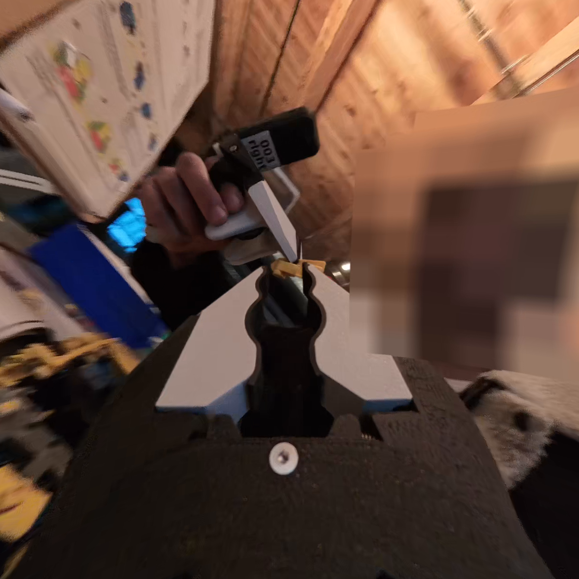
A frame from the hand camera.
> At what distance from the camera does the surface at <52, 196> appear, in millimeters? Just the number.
2075
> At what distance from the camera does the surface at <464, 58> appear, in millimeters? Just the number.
1806
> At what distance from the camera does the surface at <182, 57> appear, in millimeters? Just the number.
446
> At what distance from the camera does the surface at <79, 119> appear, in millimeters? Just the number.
310
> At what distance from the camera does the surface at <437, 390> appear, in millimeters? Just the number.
67
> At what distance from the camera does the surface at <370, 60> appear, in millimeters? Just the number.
2219
